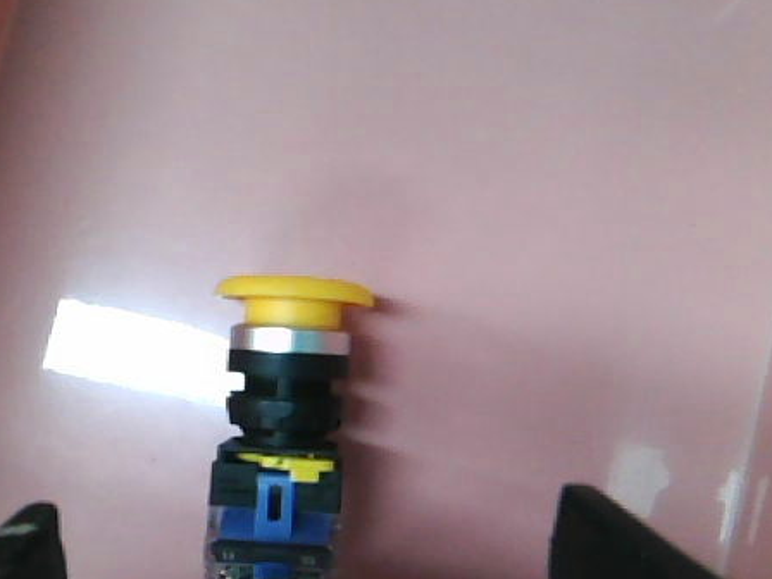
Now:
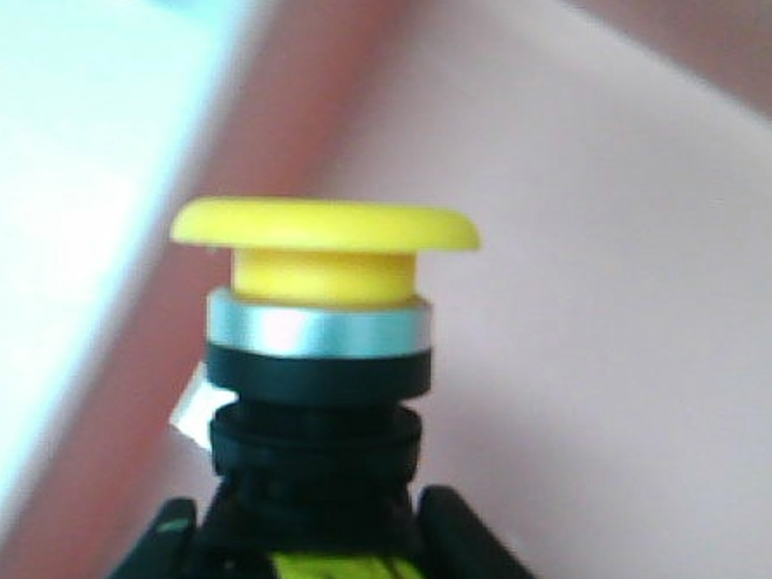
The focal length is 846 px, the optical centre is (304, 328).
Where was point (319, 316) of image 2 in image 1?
moved
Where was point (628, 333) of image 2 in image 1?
[396, 64]
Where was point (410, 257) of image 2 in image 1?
moved
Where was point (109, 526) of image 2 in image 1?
out of view
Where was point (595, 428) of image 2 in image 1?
[389, 177]
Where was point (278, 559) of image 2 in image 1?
on the gripper
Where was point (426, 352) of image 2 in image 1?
moved
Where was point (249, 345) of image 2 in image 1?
moved
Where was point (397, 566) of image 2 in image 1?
on the gripper
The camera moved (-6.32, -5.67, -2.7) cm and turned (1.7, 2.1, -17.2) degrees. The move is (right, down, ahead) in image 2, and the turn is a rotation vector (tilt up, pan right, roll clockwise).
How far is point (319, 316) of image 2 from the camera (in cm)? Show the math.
Match in image 1: it moved, so can't triangulate
Depth by eye ≈ 9.4 cm
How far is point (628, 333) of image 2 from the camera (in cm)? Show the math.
Match in image 1: (396, 64)
Lens distortion: small
Without the rotation = (396, 64) rotated by (-1.7, -2.1, 17.2) degrees = (434, 126)
Disparity in y = 126 − 333 = -207 px
Pixels from centre = 126 − 328 = -202 px
Depth = (focal length × move down − pixels from centre × move ahead) / disparity = (846 × (-5.67) − (-202) × (-2.7)) / (-207) = (-4796.82 − 545.4) / (-207) = -5342.22 / (-207) = 25.8 cm
